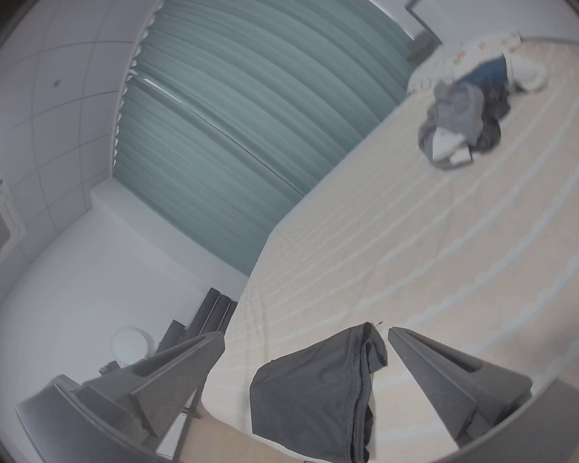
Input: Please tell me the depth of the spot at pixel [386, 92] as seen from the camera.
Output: 111.9 cm
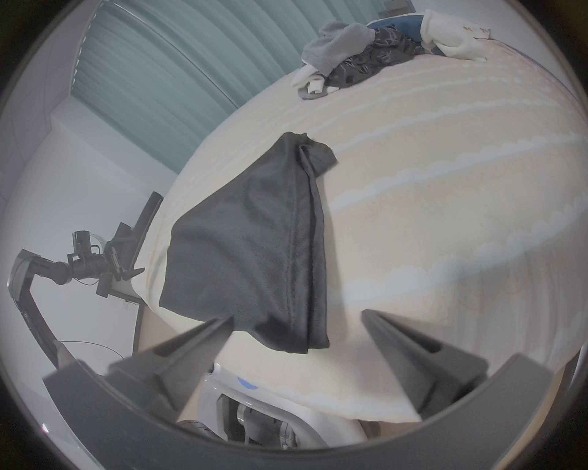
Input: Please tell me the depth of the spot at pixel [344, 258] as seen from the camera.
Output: 11.2 cm
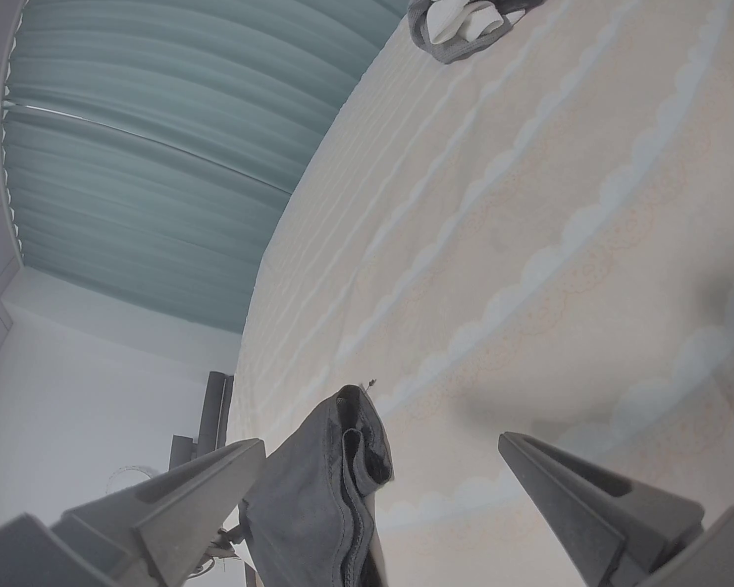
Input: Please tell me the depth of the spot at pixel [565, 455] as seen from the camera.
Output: 5.6 cm
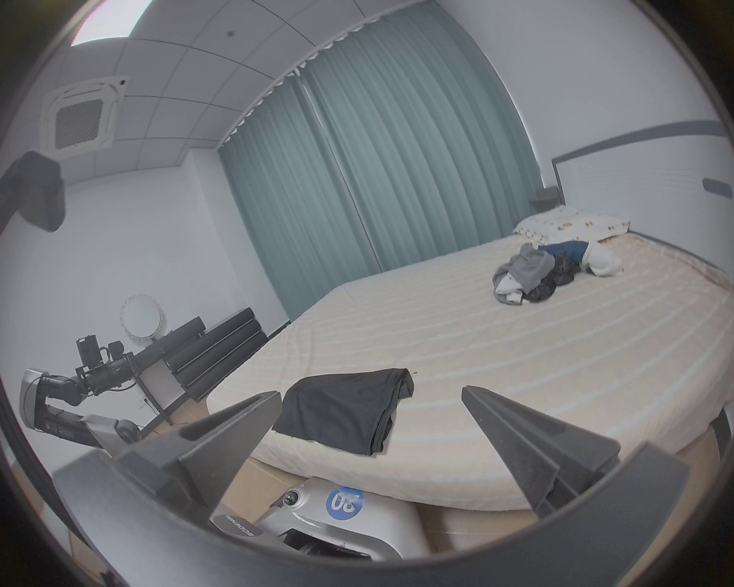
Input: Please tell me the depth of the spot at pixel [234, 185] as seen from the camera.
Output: 225.8 cm
